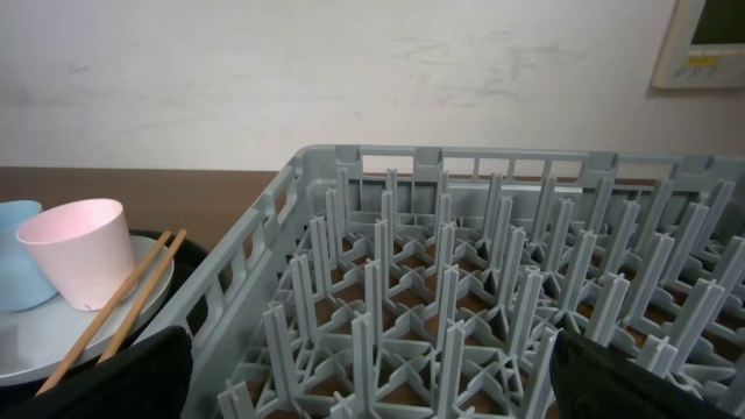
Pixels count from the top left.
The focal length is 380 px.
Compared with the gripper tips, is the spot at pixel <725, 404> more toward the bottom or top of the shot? Bottom.
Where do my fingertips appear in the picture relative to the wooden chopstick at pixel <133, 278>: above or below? Below.
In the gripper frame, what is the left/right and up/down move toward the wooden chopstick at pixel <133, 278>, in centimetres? 21.9 centimetres to the left, 13.1 centimetres down.
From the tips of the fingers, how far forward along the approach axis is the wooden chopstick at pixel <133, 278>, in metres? About 0.214 metres.
